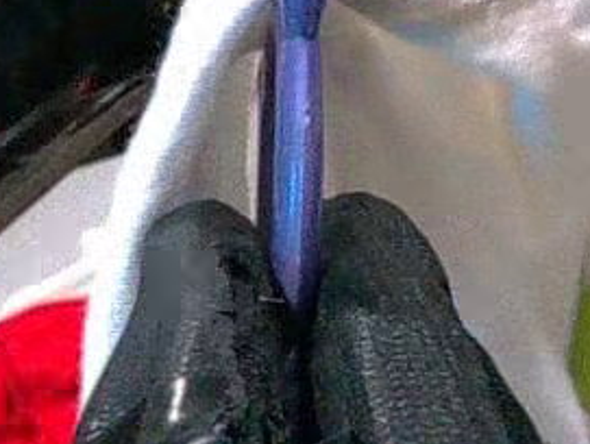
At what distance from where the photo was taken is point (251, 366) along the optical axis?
0.066 metres

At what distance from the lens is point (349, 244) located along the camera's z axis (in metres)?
0.082

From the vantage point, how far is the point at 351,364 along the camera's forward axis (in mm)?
68

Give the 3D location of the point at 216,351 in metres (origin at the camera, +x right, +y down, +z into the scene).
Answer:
(-0.006, 0.010, 0.065)

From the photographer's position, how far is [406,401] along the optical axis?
6.3 centimetres

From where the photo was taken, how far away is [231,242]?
0.266 feet

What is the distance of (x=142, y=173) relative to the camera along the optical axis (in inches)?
3.96

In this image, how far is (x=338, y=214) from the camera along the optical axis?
0.088m

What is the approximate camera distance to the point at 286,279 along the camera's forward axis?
8.2 centimetres

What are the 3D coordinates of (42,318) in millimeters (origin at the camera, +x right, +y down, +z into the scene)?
(-199, 76, 678)

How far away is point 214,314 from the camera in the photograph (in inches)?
2.73

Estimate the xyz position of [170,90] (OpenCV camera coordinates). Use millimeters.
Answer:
(-15, -15, 101)
